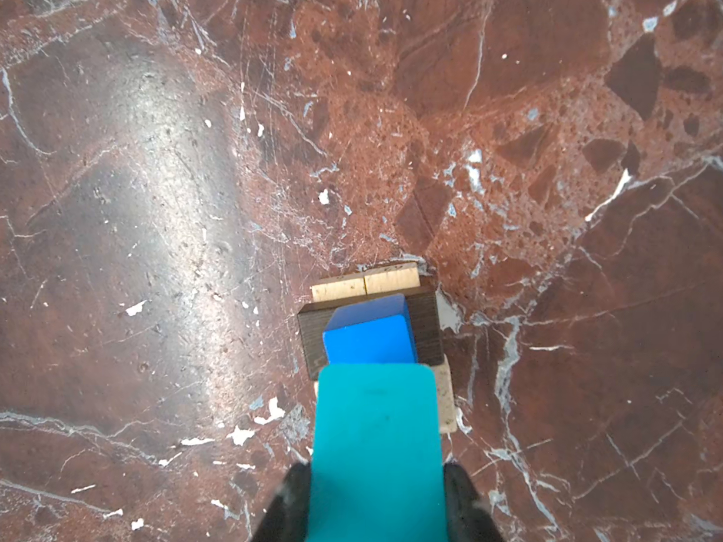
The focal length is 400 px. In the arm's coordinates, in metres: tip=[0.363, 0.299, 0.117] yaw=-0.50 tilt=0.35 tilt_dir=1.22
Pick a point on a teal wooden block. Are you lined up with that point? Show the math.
Teal wooden block: at (375, 517)
Spot straight below the gripper: (366, 481)
Gap right in the image ≈ 0.003 m
Gap up in the image ≈ -0.001 m
Image right, in the arm's axes = (cos(yaw), sin(yaw)) = (cos(-0.50), sin(-0.50)) = (0.878, -0.479)
Image up, in the arm's axes = (-sin(yaw), cos(yaw)) = (0.479, 0.878)
Move = gap right × image right + gap up × image up = 0.003 × (0.878, -0.479) + (-0.001) × (0.479, 0.878) = (0.002, -0.002) m
Goal = tip + move = (0.363, 0.299) + (0.002, -0.002) = (0.365, 0.297) m
Length of the move = √(0.002² + (-0.002)²) = 0.003 m
Lined up (within 0.02 m)? 0.003 < 0.02, so yes
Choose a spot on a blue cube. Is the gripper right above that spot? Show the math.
Blue cube: at (367, 335)
Spot straight below the gripper: (366, 481)
Gap right in the image ≈ -0.002 m
Gap up in the image ≈ 0.018 m
Image right, in the arm's axes = (cos(yaw), sin(yaw)) = (cos(-0.50), sin(-0.50)) = (0.878, -0.479)
Image up, in the arm's axes = (-sin(yaw), cos(yaw)) = (0.479, 0.878)
Move = gap right × image right + gap up × image up = -0.002 × (0.878, -0.479) + 0.018 × (0.479, 0.878) = (0.007, 0.017) m
Goal = tip + move = (0.363, 0.299) + (0.007, 0.017) = (0.370, 0.316) m
Length of the move = √(0.007² + 0.017²) = 0.018 m
Lined up (within 0.02 m)? 0.018 < 0.02, so yes
